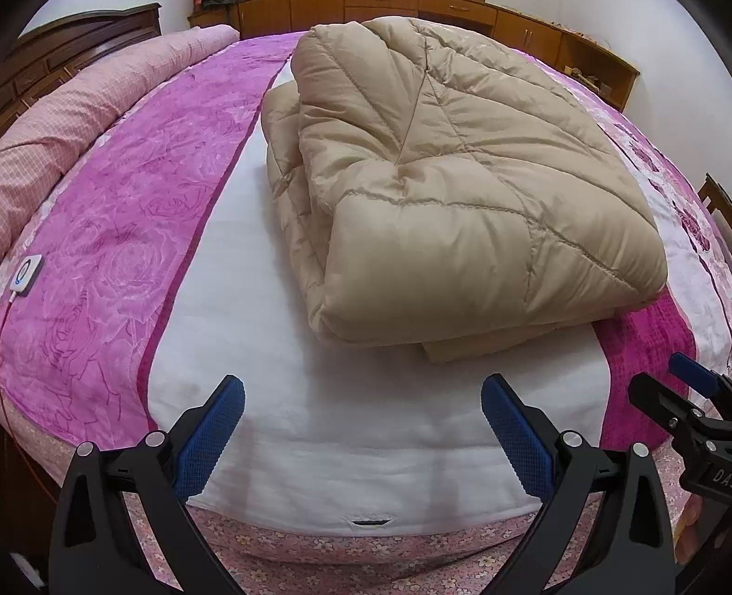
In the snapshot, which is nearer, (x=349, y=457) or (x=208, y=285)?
(x=349, y=457)

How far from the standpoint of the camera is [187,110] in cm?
34.2

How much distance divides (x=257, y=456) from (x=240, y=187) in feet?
0.565

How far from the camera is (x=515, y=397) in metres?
0.085

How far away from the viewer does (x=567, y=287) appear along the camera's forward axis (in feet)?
0.281

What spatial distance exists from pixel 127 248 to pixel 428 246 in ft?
0.782

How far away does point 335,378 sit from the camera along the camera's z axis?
0.364 feet

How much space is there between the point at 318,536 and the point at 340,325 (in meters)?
0.084

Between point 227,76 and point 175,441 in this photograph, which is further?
point 227,76

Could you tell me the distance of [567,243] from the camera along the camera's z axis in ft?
0.278

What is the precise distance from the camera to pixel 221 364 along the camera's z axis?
112 mm

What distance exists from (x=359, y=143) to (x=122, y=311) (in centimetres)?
17.9

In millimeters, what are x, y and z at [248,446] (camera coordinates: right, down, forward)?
(-45, 58, 94)

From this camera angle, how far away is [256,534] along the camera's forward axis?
7.8 cm

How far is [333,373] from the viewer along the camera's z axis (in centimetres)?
11.2

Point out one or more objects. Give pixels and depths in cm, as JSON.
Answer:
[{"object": "bed", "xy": [365, 442], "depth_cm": 9.8}, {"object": "folded beige coat", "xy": [458, 195], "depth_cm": 8.2}]

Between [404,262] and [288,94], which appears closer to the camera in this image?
[404,262]

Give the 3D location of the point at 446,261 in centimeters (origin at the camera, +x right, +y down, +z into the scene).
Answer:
(2.2, -1.0, 7.6)
